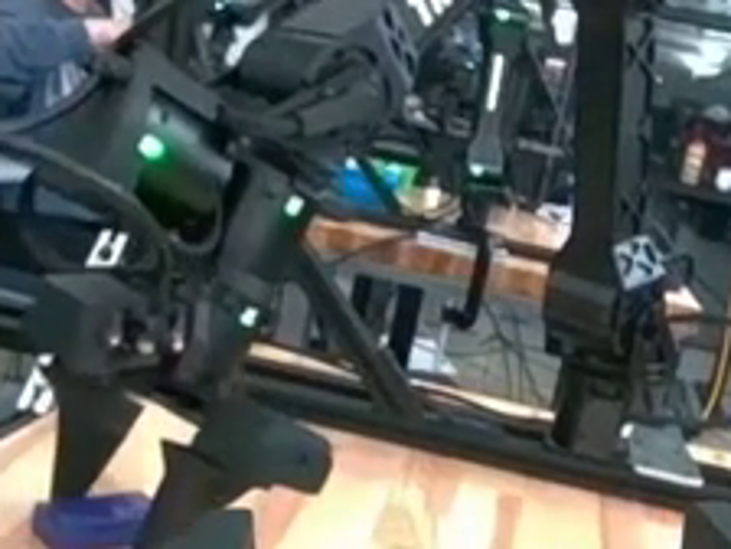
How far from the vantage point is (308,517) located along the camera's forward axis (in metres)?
0.616

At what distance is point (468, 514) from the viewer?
671 mm

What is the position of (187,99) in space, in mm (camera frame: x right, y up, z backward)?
(-79, 76, -484)

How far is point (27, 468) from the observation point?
0.610 meters

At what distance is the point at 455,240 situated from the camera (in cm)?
182.8

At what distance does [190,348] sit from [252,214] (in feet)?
0.228

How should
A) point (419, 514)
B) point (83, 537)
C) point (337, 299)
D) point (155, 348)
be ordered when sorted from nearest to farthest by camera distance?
point (155, 348) → point (83, 537) → point (419, 514) → point (337, 299)

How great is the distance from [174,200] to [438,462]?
0.351 m

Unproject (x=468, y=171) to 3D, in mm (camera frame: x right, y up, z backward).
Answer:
(188, 184, -1965)

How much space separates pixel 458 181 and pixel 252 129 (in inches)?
59.01

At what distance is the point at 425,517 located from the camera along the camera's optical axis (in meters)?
0.650

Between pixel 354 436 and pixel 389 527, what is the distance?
155 millimetres

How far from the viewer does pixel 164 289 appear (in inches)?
19.48

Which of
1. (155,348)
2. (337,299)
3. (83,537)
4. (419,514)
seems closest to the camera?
(155,348)

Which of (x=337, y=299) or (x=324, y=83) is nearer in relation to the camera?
(x=324, y=83)

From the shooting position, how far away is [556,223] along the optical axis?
2133mm

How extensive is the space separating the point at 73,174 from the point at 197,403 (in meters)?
0.119

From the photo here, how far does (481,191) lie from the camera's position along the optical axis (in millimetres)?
1937

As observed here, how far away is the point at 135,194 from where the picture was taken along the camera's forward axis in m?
0.476

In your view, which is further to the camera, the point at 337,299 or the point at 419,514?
the point at 337,299

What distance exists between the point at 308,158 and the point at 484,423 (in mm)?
349

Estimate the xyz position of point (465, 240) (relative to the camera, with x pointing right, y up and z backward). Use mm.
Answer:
(170, 55, -1826)
